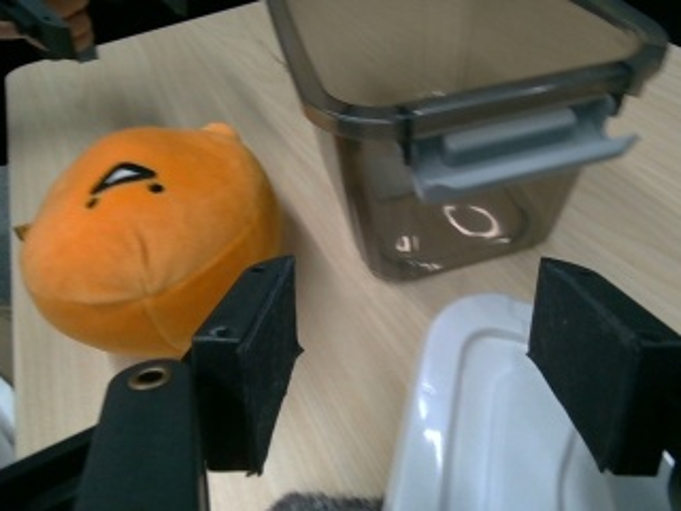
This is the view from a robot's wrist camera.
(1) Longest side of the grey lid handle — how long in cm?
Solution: 8.4 centimetres
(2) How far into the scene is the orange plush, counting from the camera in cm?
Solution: 19.6 centimetres
